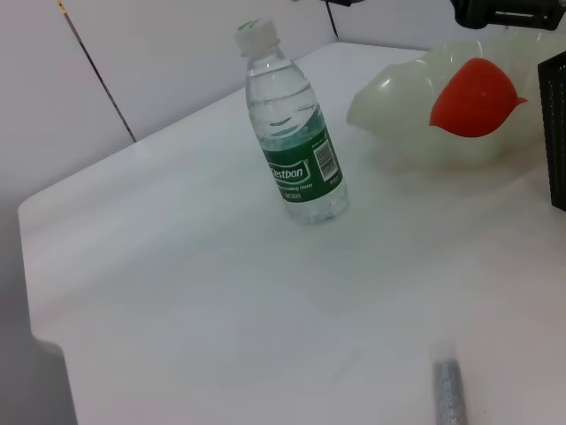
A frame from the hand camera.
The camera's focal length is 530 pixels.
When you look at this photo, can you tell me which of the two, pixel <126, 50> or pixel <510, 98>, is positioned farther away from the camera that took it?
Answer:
pixel <126, 50>
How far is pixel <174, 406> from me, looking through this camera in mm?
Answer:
362
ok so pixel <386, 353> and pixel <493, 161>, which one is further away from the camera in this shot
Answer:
pixel <493, 161>
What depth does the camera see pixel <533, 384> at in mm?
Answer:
288
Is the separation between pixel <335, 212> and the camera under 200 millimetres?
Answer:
no
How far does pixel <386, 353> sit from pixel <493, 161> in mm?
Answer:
225
